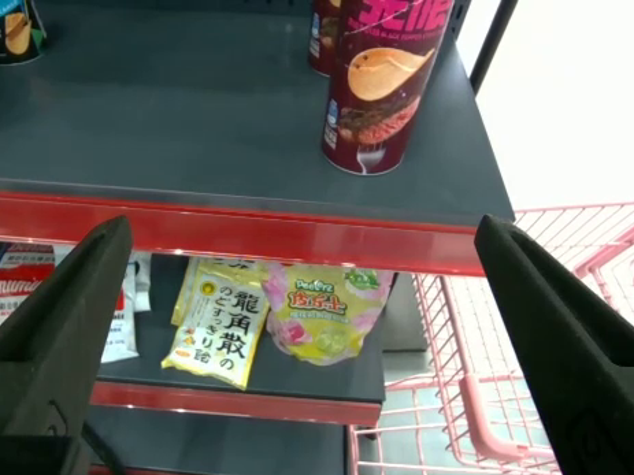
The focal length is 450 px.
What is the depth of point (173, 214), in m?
0.329
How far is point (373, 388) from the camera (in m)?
0.672
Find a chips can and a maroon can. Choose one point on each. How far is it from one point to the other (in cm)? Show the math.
Chips can: pixel (4, 26), depth ~ 40.6 cm
Maroon can: pixel (392, 33), depth ~ 25.8 cm
Gap across the image ~ 31.9 cm
Depth gap = 40.6 - 25.8 = 14.8 cm
Total distance = sqrt(gap across the image**2 + depth gap**2) = sqrt(31.9**2 + 14.8**2) = 35.2 cm
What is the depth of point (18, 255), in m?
0.785
